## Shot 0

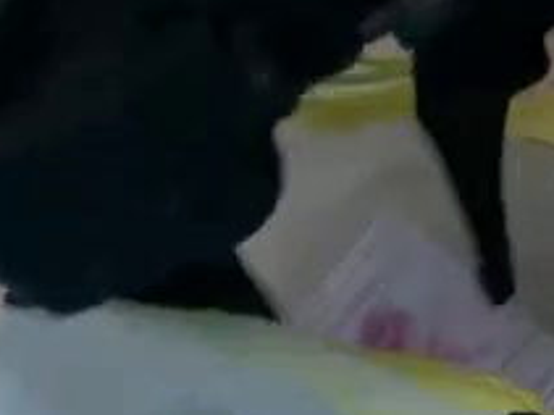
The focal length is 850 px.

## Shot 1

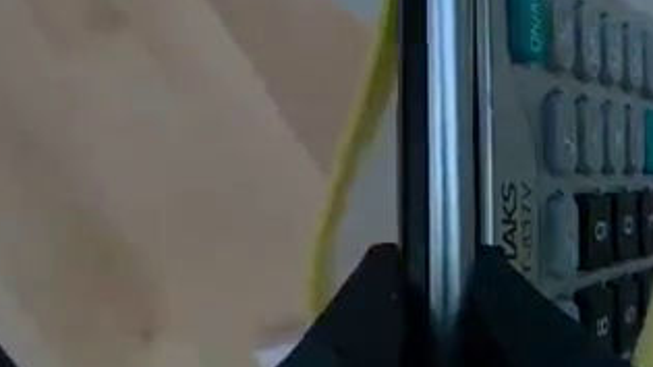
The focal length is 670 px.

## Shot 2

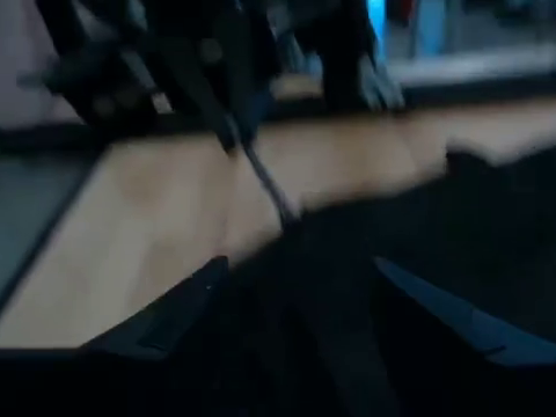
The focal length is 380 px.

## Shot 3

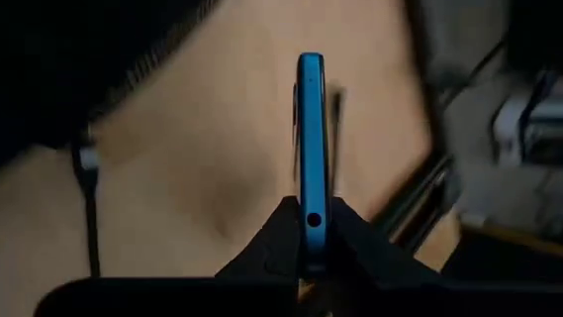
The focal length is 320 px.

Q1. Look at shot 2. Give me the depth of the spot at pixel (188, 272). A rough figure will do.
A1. 36 cm

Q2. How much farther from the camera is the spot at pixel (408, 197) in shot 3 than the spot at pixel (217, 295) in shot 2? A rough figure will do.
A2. 31 cm

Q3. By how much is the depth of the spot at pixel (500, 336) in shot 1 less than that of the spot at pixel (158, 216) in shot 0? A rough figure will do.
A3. 7 cm

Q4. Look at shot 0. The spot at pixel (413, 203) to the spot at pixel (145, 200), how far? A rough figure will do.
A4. 15 cm

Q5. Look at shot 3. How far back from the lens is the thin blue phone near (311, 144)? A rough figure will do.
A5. 9 cm

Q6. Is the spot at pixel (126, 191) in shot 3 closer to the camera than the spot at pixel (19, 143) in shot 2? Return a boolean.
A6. true

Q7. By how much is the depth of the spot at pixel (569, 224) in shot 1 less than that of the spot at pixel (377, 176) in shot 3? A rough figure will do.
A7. 24 cm

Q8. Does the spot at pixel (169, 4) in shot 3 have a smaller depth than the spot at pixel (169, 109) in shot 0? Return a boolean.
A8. false

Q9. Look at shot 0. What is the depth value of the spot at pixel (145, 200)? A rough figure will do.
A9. 14 cm

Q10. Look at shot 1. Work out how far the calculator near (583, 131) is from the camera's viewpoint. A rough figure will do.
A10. 14 cm

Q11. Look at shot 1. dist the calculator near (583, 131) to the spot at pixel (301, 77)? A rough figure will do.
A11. 21 cm

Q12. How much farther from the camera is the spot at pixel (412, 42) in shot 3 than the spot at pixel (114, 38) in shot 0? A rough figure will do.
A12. 25 cm

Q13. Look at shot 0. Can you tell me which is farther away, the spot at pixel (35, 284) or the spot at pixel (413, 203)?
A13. the spot at pixel (413, 203)

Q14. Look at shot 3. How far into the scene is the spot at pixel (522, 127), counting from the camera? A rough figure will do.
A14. 295 cm

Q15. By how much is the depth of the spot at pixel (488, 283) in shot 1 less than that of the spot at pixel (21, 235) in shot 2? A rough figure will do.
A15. 34 cm

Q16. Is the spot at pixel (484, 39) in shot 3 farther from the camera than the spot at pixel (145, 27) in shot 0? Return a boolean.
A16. true

